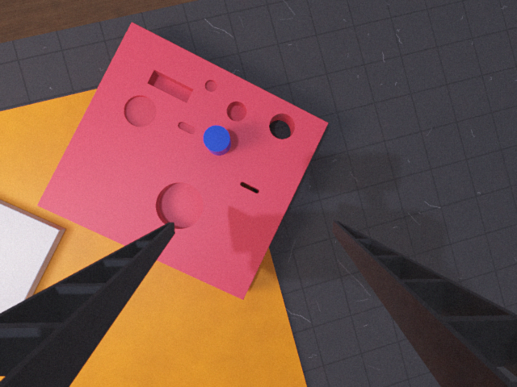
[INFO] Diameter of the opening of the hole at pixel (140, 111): 3 cm
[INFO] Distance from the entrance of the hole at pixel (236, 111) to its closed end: 1 cm
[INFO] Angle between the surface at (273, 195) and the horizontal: 0°
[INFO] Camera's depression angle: 86°
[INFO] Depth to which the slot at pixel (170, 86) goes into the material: 1 cm
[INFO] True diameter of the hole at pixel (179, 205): 5 cm
